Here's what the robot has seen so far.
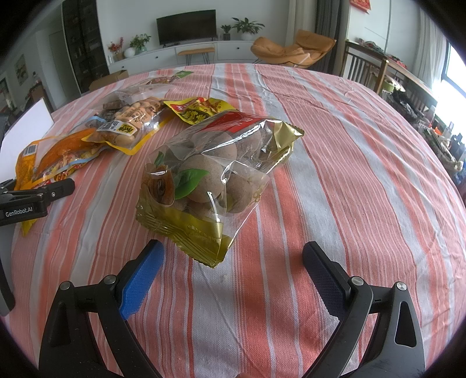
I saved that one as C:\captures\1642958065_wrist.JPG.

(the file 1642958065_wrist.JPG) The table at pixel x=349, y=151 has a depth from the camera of 15.9 cm.
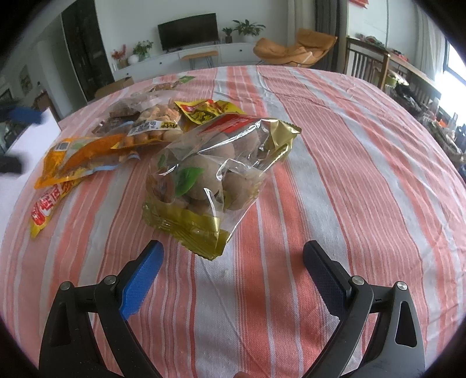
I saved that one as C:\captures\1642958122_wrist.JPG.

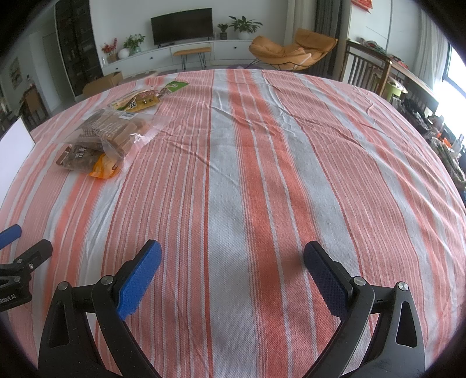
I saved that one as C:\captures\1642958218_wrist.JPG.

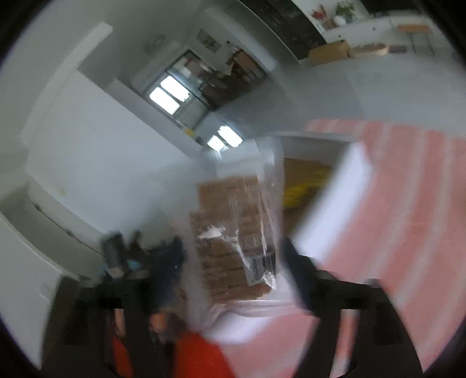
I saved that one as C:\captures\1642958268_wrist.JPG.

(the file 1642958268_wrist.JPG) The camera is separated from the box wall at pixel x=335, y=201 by 27.7 cm.
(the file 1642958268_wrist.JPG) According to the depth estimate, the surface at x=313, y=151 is 42.2 cm from the camera.
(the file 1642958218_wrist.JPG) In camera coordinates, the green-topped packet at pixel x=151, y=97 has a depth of 21.7 cm.
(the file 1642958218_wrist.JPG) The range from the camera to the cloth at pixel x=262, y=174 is 14.1 cm.
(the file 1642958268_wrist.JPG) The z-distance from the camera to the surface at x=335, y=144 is 34.4 cm.
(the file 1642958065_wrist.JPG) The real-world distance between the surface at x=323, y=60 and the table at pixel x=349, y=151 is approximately 222.5 cm.
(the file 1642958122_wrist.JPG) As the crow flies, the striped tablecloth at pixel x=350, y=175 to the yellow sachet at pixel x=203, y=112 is 16.7 cm.
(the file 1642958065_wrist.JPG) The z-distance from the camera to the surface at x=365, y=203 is 11.8 cm.
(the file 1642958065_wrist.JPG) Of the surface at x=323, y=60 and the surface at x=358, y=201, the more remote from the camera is the surface at x=323, y=60.
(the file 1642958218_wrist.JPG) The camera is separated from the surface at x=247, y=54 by 175.3 cm.
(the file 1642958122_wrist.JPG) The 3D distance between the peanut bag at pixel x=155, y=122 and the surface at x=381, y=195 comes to 21.9 cm.
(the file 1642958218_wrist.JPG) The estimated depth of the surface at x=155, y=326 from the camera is 7.5 cm.
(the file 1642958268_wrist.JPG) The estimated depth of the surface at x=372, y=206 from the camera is 28.4 cm.
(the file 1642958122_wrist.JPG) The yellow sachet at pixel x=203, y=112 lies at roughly 19.2 cm from the camera.
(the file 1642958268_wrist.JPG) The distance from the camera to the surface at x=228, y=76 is 352.7 cm.
